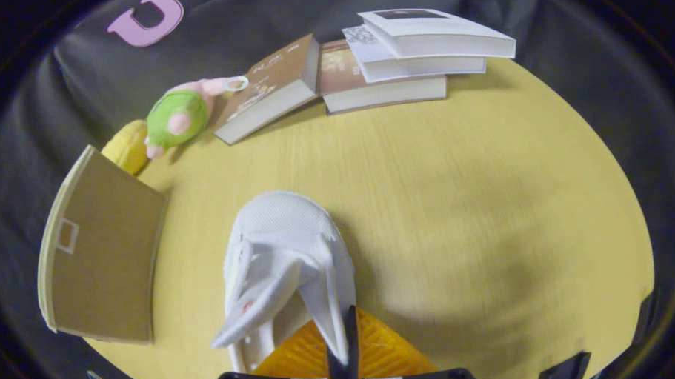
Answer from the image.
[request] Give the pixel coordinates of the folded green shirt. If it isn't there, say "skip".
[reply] skip
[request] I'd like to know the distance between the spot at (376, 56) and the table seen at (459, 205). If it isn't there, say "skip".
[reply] Roughly 227 mm.
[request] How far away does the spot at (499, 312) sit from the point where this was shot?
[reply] Roughly 138 mm.
